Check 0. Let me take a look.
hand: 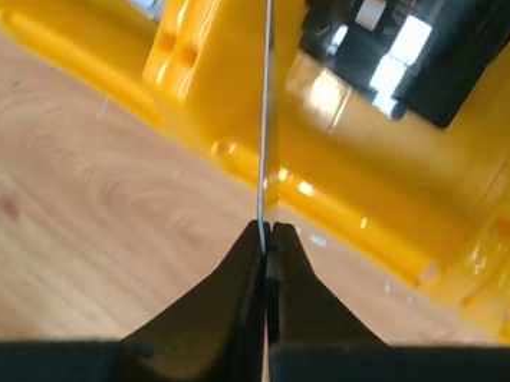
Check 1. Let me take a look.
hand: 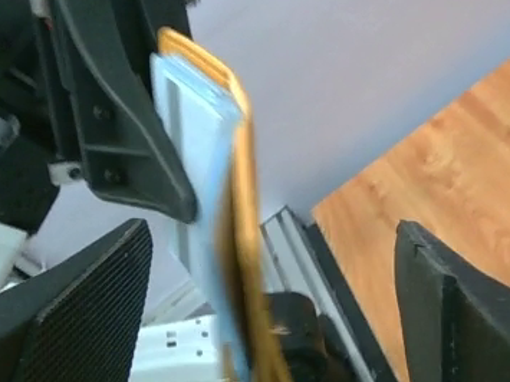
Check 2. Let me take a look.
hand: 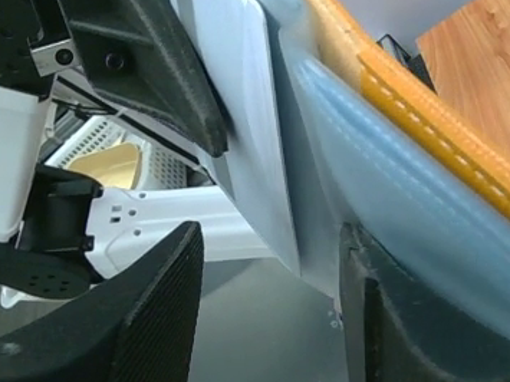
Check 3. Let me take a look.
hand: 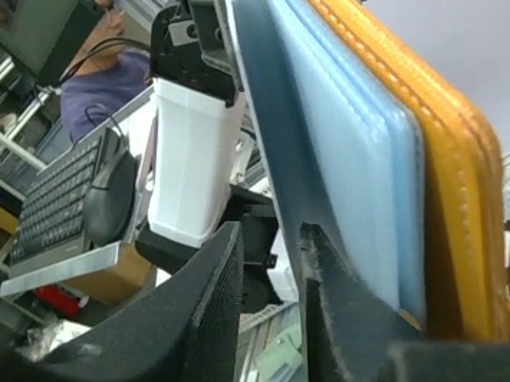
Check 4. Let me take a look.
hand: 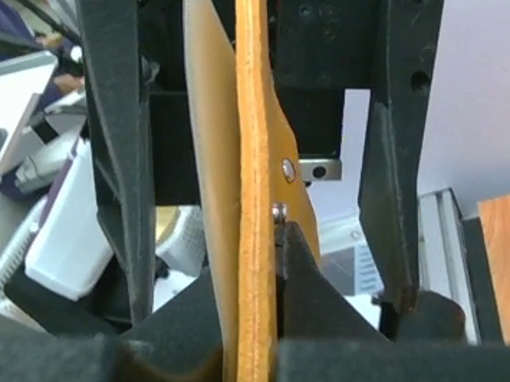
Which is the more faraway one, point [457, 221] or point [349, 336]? Point [457, 221] is more distant.
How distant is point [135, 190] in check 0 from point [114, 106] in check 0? My estimate is 1.8 inches.
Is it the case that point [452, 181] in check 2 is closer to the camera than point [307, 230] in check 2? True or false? true
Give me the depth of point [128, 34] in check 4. Point [128, 34] in check 4 sits about 8.0 inches away.
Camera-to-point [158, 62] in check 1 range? Approximately 9.6 inches.
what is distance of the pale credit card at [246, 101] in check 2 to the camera Close to 5.4 inches.
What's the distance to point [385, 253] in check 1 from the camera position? It's about 27.6 inches away.
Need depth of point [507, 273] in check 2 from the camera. Its depth is about 3.7 inches.
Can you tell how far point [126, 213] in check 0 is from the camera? 13.3 inches or so.
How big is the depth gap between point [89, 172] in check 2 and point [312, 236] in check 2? 30.2 inches.
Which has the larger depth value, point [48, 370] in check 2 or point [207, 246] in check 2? That would be point [207, 246] in check 2.
